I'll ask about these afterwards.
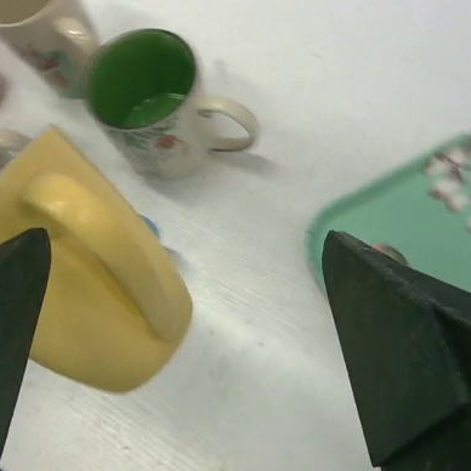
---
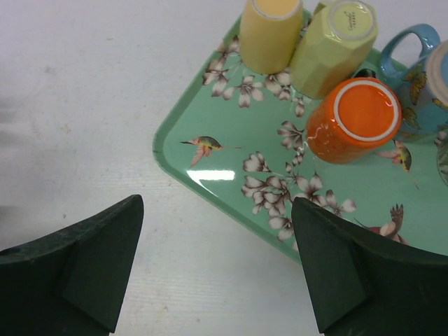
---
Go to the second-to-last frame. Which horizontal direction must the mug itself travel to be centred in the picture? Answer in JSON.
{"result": "right"}

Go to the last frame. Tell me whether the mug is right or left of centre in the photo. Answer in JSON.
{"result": "right"}

